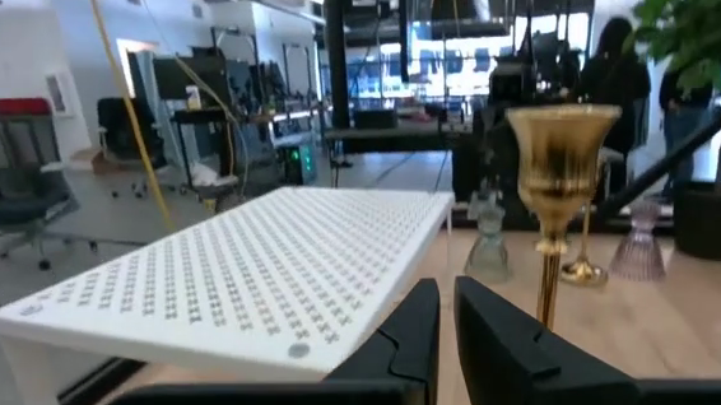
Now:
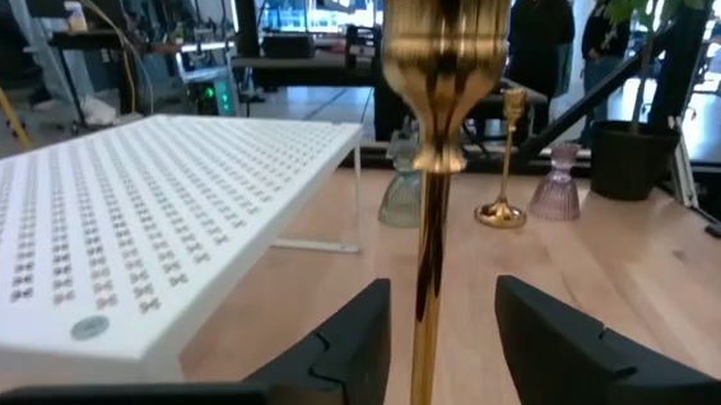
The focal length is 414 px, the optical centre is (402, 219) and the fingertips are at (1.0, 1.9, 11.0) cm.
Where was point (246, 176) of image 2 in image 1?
[370, 240]
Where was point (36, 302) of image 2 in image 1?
[257, 332]
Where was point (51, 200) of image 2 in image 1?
[235, 258]
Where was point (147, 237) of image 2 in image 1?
[311, 289]
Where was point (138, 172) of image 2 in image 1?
[286, 237]
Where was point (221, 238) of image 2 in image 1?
[365, 291]
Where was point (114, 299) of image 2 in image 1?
[306, 333]
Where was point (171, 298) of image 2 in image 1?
[344, 333]
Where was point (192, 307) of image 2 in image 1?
[359, 340]
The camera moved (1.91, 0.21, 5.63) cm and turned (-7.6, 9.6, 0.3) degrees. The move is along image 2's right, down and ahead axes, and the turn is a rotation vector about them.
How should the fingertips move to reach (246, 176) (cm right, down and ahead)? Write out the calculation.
Match in image 1: (370, 240)
Lens distortion: small
Without the rotation = (370, 240) rotated by (7.6, -9.6, -0.3) degrees = (298, 185)
Shift in x = 298 − 246 = 52 px
Pixels from centre = 298 − 402 = -104 px
Depth = (focal length × move right − pixels from centre × move ahead) / shift = (414 × 1.91 − (-104) × 5.63) / 52 = (790.74 − (-585.52)) / 52 = 1376.26 / 52 = 26.5 cm
Right of the camera = (x − centre x) × depth / focal length = (246 − 402) × 26.5 / 414 = -10.0 cm
Down from the camera = (y − centre y) × depth / focal length = (176 − 219) × 26.5 / 414 = -2.8 cm
Offset = (right, down, depth) − fingertips = (-10.0, -2.8, 26.5) − (1.0, 1.9, 11.0) = (-11.0, -4.7, 15.5) cm
Between the fingers? no
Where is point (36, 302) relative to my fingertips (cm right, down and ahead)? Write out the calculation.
Match in image 1: (257, 332)
Lens distortion: small
Without the rotation = (257, 332) rotated by (7.6, -9.6, -0.3) degrees = (179, 282)
Shift in x = 179 − 36 = 143 px
Pixels from centre = 179 − 402 = -223 px
Depth = (focal length × move right − pixels from centre × move ahead) / shift = (414 × 1.91 − (-223) × 5.63) / 143 = (790.74 − (-1255.49)) / 143 = 2046.23 / 143 = 14.3 cm
Right of the camera ≈ -12.8 cm
Down from the camera ≈ 2.9 cm
Offset = (right, down, depth) − fingertips = (-12.8, 2.9, 14.3) − (1.0, 1.9, 11.0) = (-13.8, 1.0, 3.3) cm
Between the fingers? no
